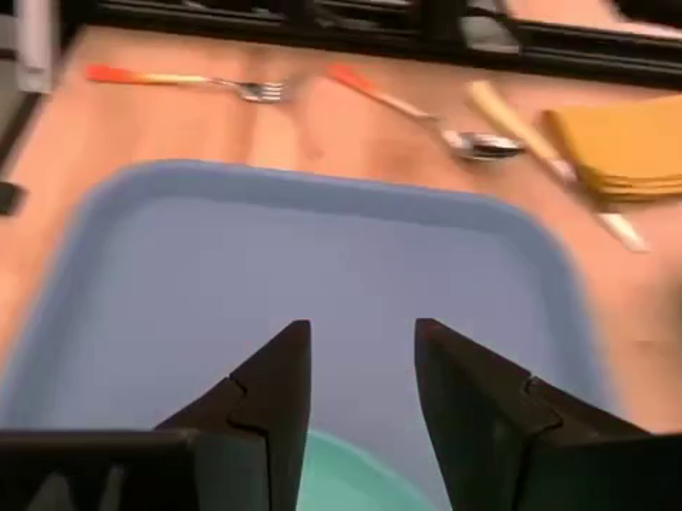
* **fingertip aim correction toward the fork at (255, 91):** 0.068 m left, 0.049 m up
* **forward end effector travel left to the fork at (255, 91):** 0.355 m
